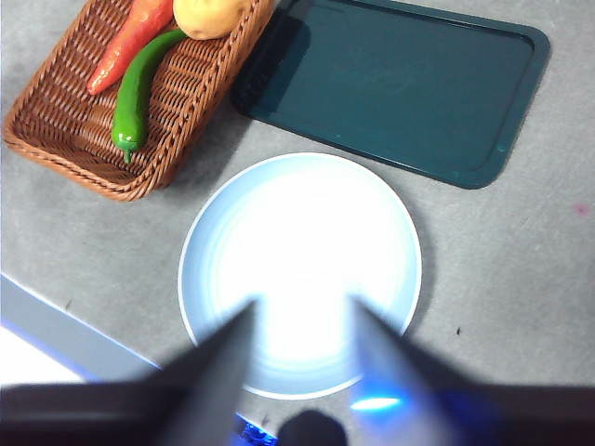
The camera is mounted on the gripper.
Input: One statement says the pepper located at (128,125) is right of the image centre; another says it is left. Which should be rejected, the first or the second? Format: JSON
Output: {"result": "the first"}
Input: Fill the blank with left or right so the sentence is incorrect for the camera view: 'The gripper is not to the ___ of the carrot.'
Format: JSON
Output: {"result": "right"}
